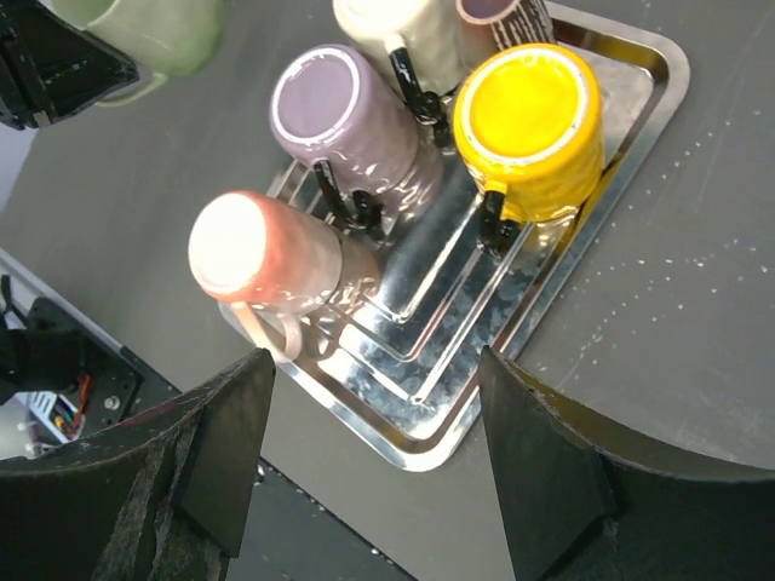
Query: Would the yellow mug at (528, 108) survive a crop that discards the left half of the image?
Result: yes
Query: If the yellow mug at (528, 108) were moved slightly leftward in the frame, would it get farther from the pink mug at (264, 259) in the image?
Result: no
